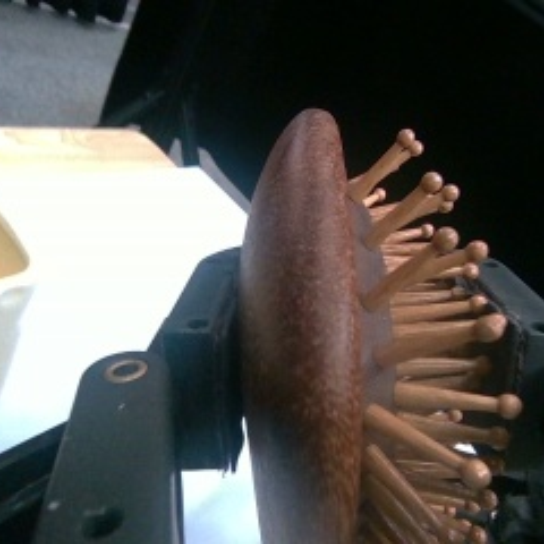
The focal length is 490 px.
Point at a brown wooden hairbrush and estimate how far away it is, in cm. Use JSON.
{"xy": [402, 379], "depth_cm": 8.9}
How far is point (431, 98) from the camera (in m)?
1.10
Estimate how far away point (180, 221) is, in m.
0.46
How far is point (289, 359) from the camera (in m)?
0.07
